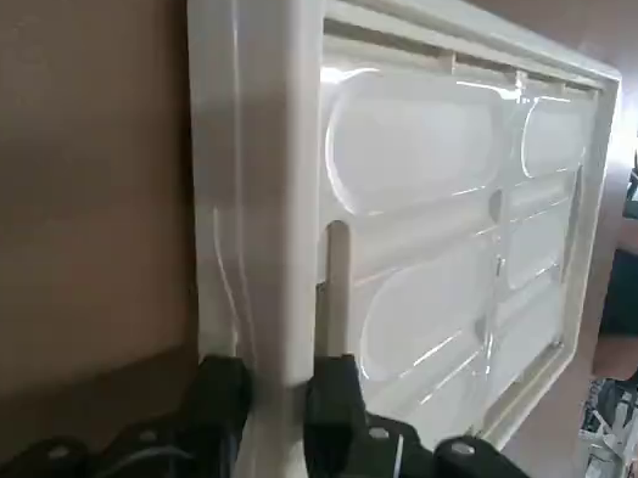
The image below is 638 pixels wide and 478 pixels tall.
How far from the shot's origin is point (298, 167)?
0.131 m

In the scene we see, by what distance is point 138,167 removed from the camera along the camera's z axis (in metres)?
0.152

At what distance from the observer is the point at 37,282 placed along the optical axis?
0.443 ft

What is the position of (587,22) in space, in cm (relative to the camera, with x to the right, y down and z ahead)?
(27.7, -22.4, 48.3)

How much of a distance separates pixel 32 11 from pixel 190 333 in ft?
0.381

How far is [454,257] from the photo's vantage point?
0.260 metres

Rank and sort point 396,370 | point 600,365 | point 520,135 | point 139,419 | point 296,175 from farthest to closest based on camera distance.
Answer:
point 600,365, point 520,135, point 396,370, point 139,419, point 296,175

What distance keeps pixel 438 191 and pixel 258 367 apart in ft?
0.432

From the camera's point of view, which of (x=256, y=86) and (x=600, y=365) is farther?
(x=600, y=365)

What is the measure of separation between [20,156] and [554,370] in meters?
0.456

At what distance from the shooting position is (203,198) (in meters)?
0.154

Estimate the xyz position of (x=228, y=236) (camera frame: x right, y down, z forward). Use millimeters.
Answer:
(-29, -1, 148)

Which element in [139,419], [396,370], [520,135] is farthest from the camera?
[520,135]

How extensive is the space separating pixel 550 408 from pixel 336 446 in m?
0.644

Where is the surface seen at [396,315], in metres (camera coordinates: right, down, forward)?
(0.036, 0.036, 0.222)

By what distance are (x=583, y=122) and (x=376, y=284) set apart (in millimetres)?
318

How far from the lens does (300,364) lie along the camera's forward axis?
140 millimetres

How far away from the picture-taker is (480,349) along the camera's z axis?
316 millimetres

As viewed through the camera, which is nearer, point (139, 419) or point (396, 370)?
point (139, 419)

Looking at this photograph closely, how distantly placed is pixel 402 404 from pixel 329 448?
0.449 feet

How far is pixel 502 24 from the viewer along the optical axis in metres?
0.222

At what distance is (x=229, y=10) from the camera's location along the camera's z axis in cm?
13.3
